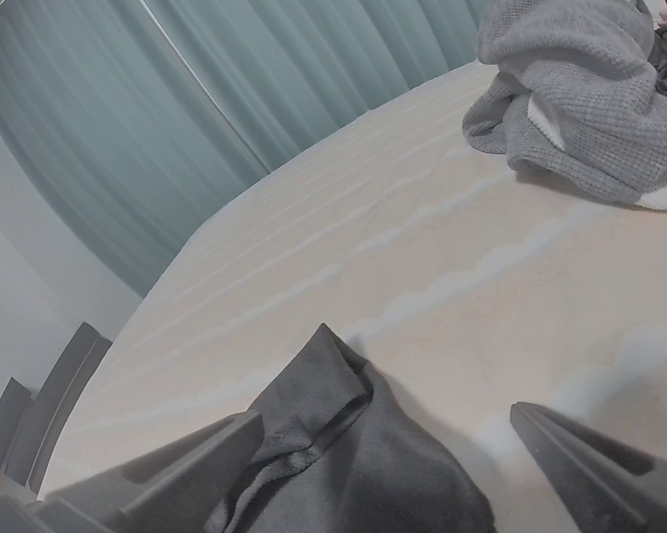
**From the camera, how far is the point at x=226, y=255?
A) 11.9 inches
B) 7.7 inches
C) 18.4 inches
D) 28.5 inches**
C

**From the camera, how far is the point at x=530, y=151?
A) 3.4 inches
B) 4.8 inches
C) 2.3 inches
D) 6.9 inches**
B

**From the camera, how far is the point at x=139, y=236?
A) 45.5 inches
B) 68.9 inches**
B

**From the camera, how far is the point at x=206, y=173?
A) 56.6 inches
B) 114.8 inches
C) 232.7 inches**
A

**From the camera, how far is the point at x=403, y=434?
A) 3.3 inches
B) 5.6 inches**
A

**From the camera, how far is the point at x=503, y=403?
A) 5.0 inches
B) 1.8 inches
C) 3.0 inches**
C

